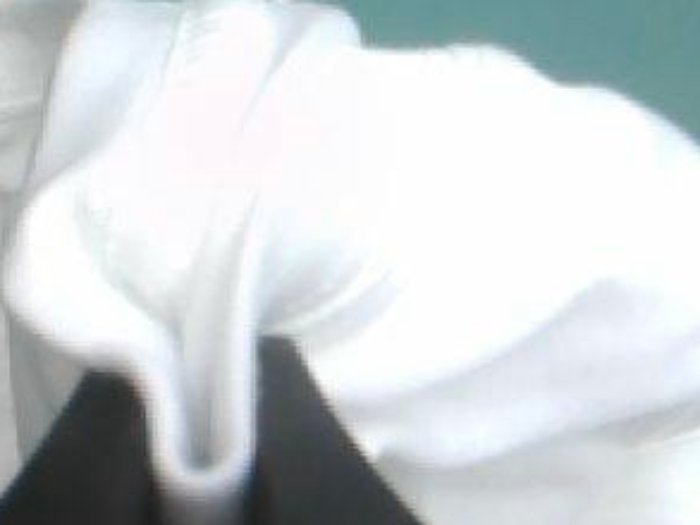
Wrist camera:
Q: how far away is the spot at pixel 149,406 from the spot at pixel 352,495
Use centimeters. A rough figure will do.
A: About 2cm.
Q: how far apart the spot at pixel 292,521 and the spot at pixel 627,68
Use centimeters. A rough figure will do.
A: My estimate is 20cm.
Q: What distance separates the spot at pixel 292,521 from the camera (centimeters)? A rough figure will do.
A: Its depth is about 9cm.
Q: how far away is the spot at pixel 158,383 from the spot at pixel 660,84
Use centimeters. A rough figure will do.
A: About 18cm apart.
Q: The spot at pixel 660,84 vs the spot at pixel 149,406, which is nearer the lens?
A: The spot at pixel 149,406 is closest.
Q: What's the distance from my viewpoint to the spot at pixel 99,449 (centimeters)? A rough figure will do.
A: Depth: 9cm.
Q: Of the spot at pixel 158,383 and the spot at pixel 627,68, which has the smaller depth?
A: The spot at pixel 158,383 is closest.
Q: Estimate depth: the spot at pixel 352,495. Use centimeters. A rough figure will do.
A: The depth is 9cm.
